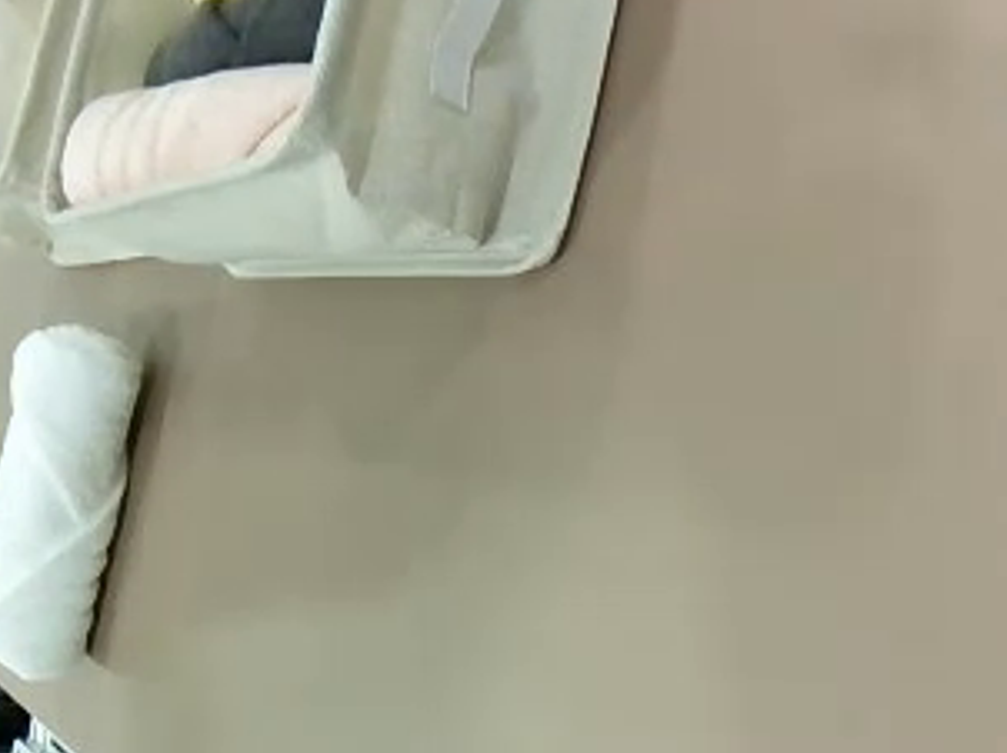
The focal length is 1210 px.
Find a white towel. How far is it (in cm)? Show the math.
Position in the image: (71, 388)
Edge pixels: (20, 673), (88, 330)
Apparent size = √((88 − 20)² + (673 − 330)²) = 350 px
Physical size ≈ 21.8 cm
Depth = focal length × physical size / apparent size = 1210 × 21.8 / 350 = 75.4 cm
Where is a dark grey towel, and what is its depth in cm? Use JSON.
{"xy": [265, 24], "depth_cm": 50.8}
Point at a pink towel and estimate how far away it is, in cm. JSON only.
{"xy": [161, 138], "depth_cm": 50.7}
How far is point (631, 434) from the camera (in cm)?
41.5
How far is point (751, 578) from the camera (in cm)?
36.6
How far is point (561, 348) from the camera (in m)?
0.45
